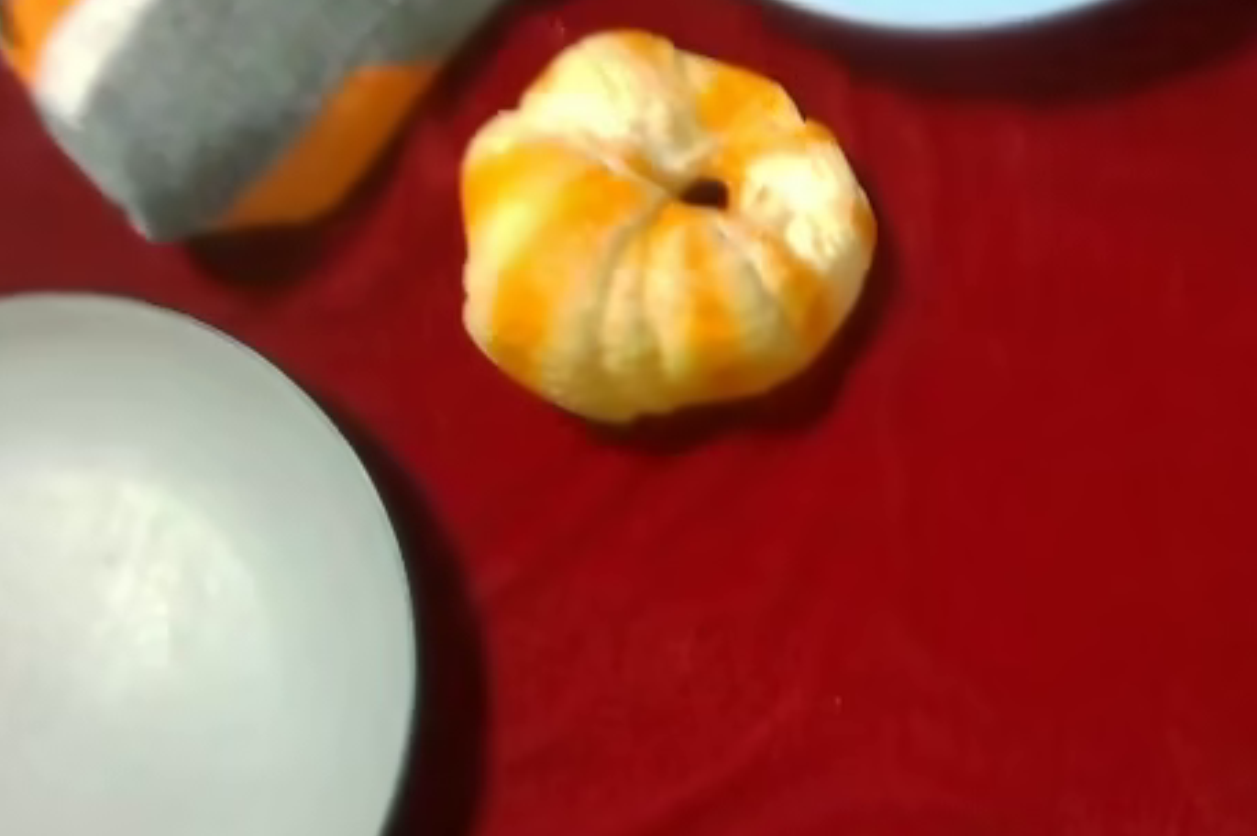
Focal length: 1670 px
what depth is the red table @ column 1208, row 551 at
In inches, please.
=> 17
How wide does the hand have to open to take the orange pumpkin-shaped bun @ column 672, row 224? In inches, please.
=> 4
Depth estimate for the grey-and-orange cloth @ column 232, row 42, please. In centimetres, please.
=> 44
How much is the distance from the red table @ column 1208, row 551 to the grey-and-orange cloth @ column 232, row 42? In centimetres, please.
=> 29
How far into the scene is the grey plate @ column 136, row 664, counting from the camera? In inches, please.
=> 18
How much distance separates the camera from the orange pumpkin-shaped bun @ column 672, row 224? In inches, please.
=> 17
